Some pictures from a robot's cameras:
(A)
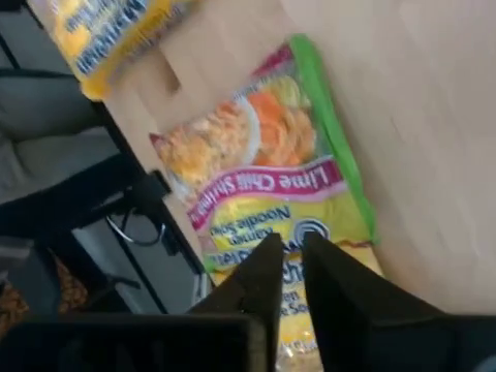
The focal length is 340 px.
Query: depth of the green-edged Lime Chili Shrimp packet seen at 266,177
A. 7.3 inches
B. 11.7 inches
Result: A
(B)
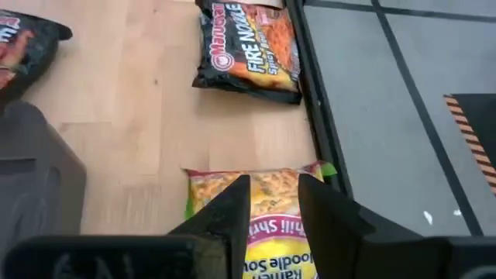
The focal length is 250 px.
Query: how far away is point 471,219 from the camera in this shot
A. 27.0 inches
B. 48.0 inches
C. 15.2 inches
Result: B
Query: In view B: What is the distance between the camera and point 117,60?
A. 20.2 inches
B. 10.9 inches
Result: B
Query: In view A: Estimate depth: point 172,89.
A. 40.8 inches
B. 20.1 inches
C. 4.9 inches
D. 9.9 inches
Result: D
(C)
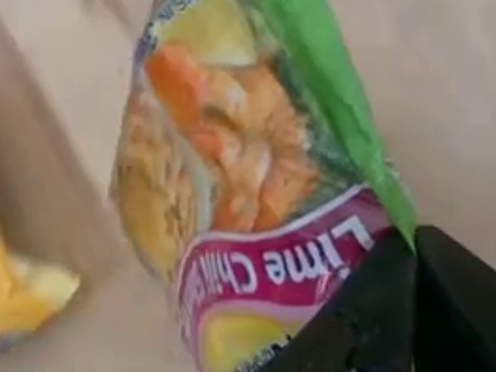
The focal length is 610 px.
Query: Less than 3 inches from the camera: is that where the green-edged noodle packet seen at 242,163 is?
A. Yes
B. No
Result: B
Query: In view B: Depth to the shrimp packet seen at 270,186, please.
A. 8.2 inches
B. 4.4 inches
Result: A
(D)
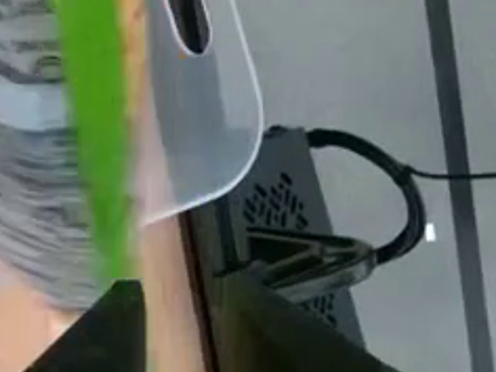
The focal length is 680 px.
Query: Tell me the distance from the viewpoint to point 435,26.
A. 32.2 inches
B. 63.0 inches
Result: B
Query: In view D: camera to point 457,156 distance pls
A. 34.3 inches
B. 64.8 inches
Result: B
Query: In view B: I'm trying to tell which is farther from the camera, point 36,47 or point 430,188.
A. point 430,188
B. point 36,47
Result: A
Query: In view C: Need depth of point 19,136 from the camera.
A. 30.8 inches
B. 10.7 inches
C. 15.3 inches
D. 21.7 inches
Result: B
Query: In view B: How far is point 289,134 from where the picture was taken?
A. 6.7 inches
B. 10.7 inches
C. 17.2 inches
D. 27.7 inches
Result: B
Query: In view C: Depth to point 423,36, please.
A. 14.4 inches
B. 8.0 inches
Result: B
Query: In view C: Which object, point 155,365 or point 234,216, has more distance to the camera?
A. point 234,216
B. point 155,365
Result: B
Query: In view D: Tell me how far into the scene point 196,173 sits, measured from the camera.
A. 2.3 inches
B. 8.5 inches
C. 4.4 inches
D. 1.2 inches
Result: B
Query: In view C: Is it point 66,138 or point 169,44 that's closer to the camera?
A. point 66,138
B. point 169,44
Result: B
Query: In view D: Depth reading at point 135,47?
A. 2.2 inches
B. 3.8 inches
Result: B
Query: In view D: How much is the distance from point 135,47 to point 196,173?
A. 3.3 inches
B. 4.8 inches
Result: B
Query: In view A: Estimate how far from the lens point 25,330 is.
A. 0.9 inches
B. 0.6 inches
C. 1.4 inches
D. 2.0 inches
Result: C
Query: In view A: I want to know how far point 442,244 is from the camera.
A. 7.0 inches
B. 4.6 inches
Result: A
